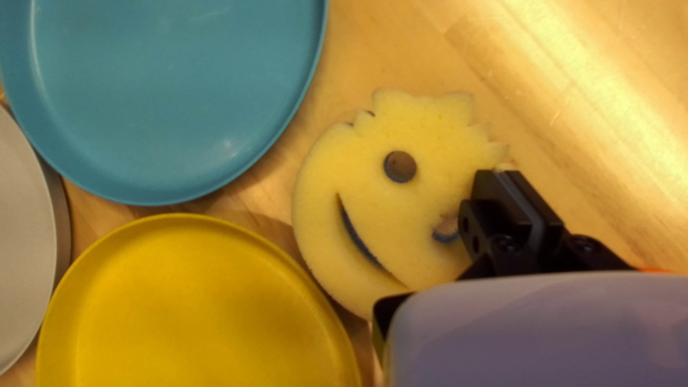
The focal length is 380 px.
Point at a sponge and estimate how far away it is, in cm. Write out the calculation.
Position in the image: (379, 208)
Edges: (309, 268), (486, 128)
Size in pixels = √((486 − 309)² + (268 − 128)²) = 226 px
True size ≈ 9.6 cm
Distance from the camera = focal length × true size / size in pixels = 380 × 9.6 / 226 = 16.1 cm
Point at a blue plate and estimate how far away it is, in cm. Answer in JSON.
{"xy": [165, 86], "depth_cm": 27.6}
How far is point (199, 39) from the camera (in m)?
0.268
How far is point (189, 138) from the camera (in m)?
0.274
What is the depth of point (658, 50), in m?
0.214
